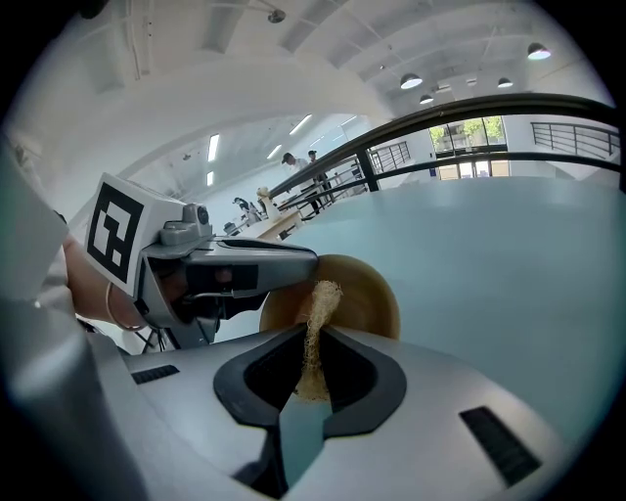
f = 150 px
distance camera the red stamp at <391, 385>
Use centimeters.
I can't find the red stamp in this picture.
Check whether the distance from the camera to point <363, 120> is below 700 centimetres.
Yes
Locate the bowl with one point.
<370, 294>
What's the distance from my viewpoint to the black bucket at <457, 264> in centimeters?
I can't spot any black bucket.
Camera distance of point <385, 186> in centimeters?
In this image, the depth of point <385, 186> is roughly 375.4 centimetres.
